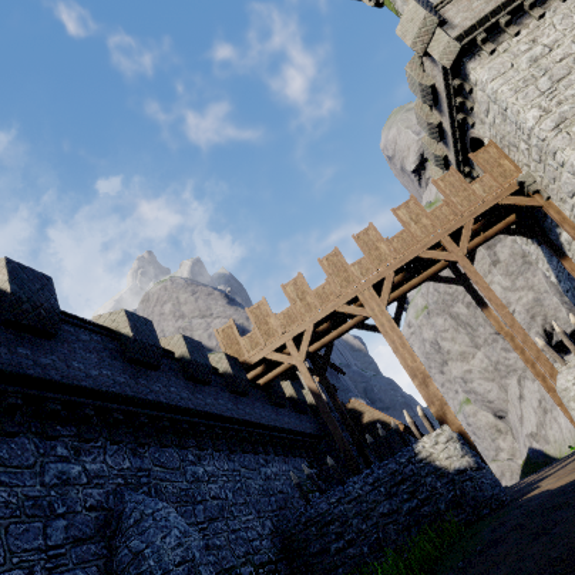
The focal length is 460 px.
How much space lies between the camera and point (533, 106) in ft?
52.5

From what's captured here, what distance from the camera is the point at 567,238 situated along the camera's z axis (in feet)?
59.8

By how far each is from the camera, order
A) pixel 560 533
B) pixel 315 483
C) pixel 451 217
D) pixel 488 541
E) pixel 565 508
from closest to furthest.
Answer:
pixel 560 533
pixel 565 508
pixel 488 541
pixel 315 483
pixel 451 217

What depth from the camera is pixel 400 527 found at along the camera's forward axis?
14600 mm

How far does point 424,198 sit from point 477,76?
2222 inches

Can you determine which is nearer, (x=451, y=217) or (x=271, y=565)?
(x=271, y=565)

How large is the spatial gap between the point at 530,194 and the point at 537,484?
11146 millimetres

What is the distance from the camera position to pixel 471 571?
8.60 meters

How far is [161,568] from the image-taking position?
954 centimetres

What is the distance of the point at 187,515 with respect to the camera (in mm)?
12778

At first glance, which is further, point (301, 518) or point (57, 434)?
point (301, 518)

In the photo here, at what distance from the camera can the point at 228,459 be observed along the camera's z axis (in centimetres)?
1669

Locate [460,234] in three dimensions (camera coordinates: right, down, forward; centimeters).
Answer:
(770, -231, 2003)

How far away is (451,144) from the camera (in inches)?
907

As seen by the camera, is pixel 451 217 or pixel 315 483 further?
pixel 451 217

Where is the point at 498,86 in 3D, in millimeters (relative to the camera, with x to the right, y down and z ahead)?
(7792, -7320, 16918)

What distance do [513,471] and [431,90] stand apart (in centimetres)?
4979

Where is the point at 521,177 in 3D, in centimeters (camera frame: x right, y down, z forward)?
(934, -433, 1801)

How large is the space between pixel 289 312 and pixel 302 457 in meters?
7.94

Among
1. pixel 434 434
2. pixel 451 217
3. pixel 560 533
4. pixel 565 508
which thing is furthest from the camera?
pixel 451 217

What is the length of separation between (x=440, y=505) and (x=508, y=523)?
14.4 feet

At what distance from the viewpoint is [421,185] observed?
7317 centimetres

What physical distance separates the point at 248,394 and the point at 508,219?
14304 millimetres
